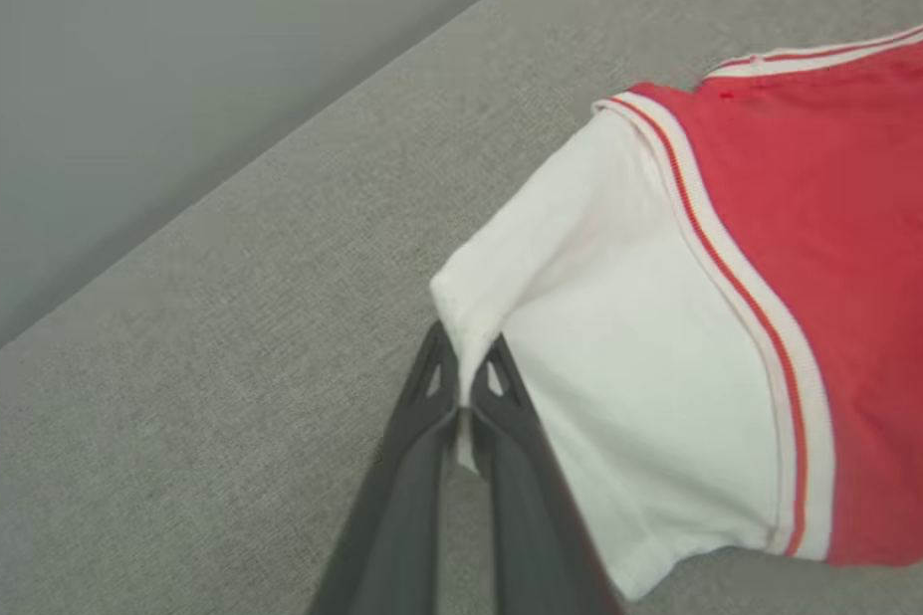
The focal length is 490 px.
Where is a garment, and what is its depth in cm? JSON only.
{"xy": [772, 274], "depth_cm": 16.4}
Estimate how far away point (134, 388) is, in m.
0.208
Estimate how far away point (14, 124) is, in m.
0.338
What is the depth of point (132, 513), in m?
0.188
